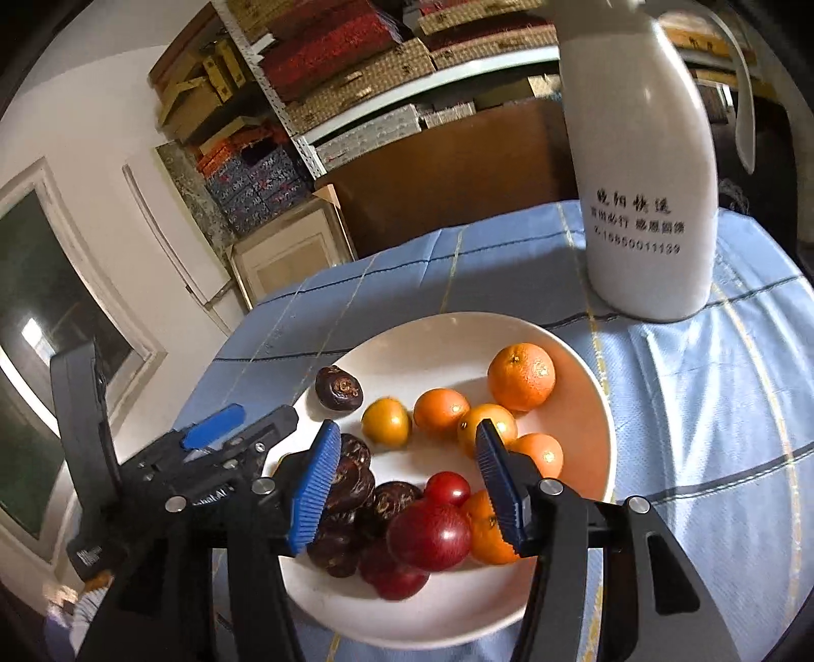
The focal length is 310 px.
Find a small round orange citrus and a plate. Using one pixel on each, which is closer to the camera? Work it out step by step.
Small round orange citrus: at (439, 410), depth ≈ 20.5 cm
Plate: at (464, 603), depth ≈ 12.7 cm
Comparison: 12.7 < 20.5
Closer: plate
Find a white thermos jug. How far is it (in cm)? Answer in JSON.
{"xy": [660, 233], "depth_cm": 16.3}
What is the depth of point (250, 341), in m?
0.52
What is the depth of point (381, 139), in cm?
91.0
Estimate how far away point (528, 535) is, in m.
0.06
